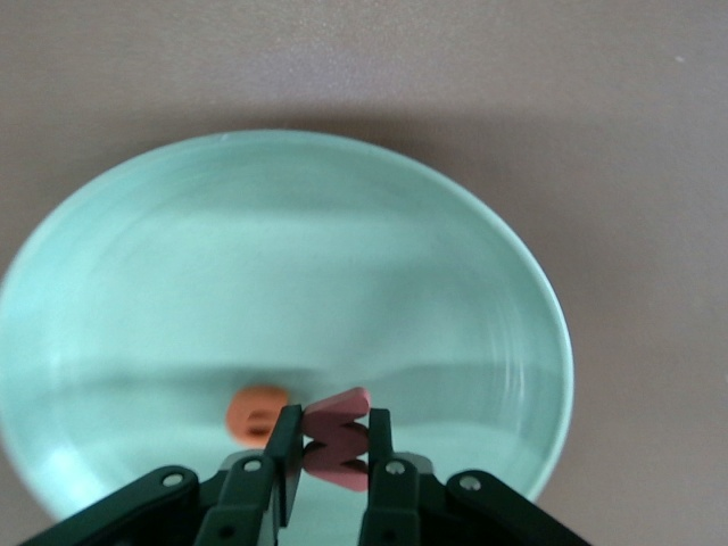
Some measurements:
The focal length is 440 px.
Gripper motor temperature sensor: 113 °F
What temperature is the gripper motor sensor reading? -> The gripper motor sensor reads 113 °F.
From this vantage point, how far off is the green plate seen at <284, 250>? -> 153 millimetres.
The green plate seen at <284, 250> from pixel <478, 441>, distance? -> 108 millimetres.
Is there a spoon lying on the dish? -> No, there is no spoon on the dish.
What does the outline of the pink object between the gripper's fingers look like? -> Wavy, like a zigzag
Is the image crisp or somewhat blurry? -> Somewhat blurry
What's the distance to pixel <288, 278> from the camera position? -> 157 millimetres.
